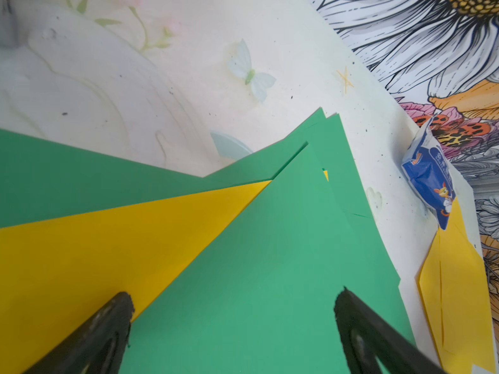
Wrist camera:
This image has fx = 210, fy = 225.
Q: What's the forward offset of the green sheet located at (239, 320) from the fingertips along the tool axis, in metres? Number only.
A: 0.016
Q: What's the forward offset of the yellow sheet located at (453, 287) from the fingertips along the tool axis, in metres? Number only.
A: 0.176
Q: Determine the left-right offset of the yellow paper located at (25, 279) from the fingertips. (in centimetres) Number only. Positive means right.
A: -7.9
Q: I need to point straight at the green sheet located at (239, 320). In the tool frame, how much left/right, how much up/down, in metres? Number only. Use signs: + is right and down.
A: 0.002, 0.036
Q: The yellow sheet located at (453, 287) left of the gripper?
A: No.
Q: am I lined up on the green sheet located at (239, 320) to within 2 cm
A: No.
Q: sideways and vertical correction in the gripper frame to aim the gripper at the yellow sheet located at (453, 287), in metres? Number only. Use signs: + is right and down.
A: 0.353, 0.209
